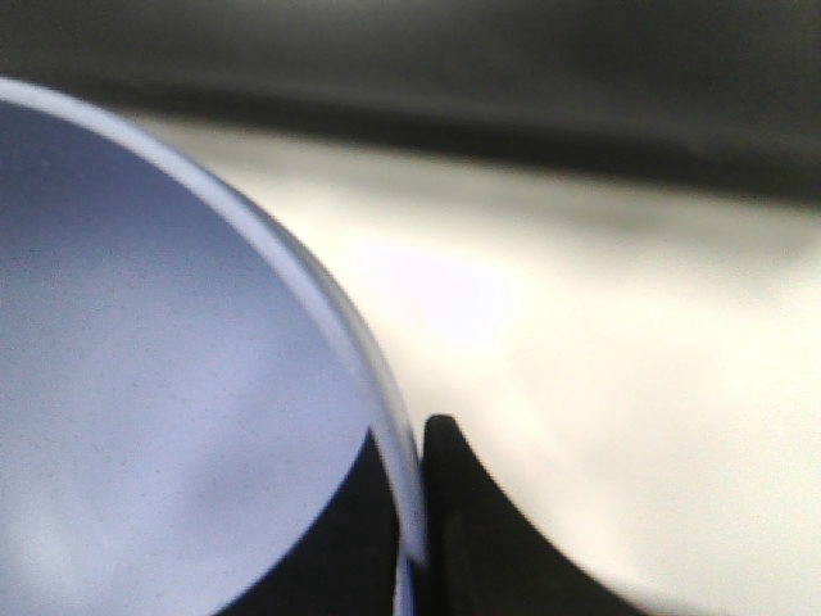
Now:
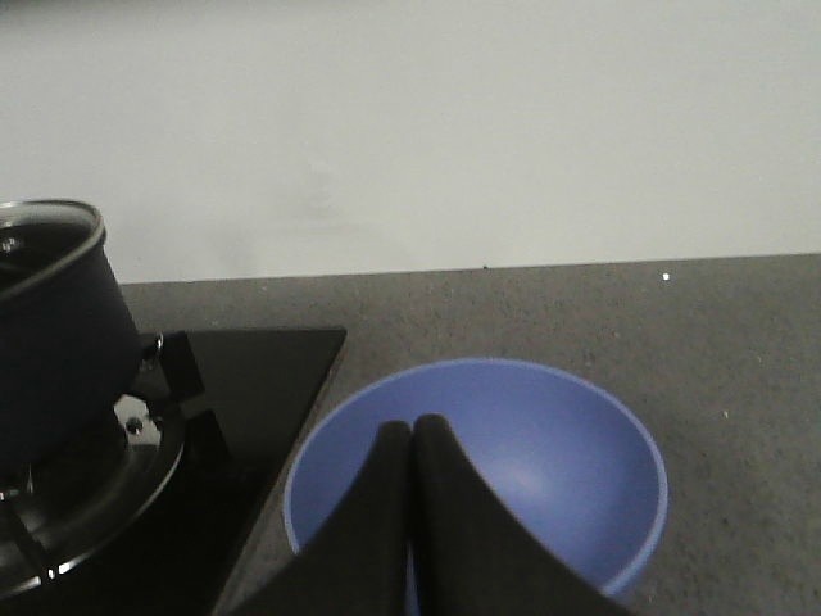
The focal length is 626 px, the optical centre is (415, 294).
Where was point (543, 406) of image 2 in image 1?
out of view
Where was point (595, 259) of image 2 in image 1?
out of view
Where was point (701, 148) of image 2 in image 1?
out of view
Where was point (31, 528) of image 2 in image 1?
out of view
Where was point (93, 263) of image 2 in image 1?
out of view
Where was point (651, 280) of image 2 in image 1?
out of view
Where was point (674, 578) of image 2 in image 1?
out of view
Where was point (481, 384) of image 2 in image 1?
out of view
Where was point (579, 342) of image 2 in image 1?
out of view
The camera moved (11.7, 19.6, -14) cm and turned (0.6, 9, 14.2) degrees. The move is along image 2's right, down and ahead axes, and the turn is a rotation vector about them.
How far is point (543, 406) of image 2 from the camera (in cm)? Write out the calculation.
In image 1: out of view, so can't triangulate
Estimated depth ~ 30.7 cm
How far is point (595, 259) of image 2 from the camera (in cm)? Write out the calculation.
In image 1: out of view, so can't triangulate
Estimated depth ~ 56.1 cm
